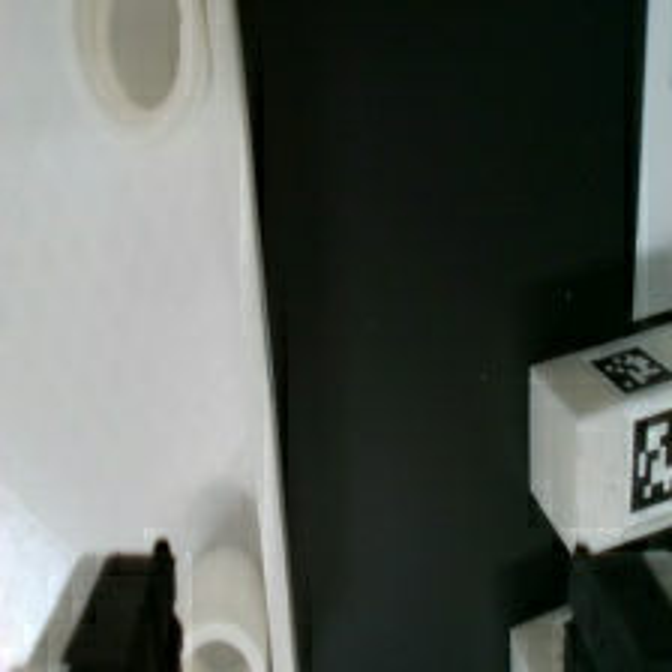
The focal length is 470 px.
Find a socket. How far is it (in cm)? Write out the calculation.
Position in the image: (142, 55)
Edges: (73, 72), (208, 72)
Span in the image = 208 − 73 = 135 px
True span ≈ 3.8 cm
Depth = focal length × true span ÷ span in the image = 470 × 3.8 ÷ 135 = 13.2 cm
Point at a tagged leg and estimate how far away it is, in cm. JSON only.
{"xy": [601, 421], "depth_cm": 15.4}
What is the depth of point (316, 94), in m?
0.15
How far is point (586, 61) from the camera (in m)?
0.17
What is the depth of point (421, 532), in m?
0.19
